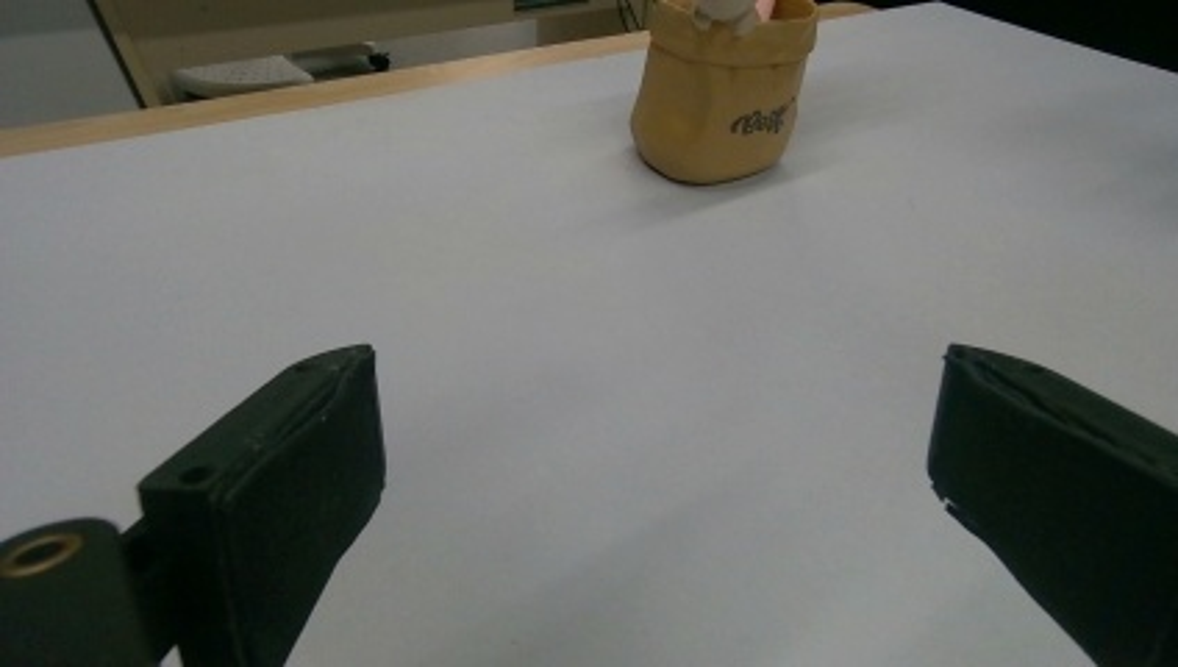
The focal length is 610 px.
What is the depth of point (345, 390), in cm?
7.7
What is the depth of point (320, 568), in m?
0.072
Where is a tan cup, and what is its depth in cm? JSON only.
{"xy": [712, 118], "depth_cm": 28.1}
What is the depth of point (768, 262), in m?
0.262
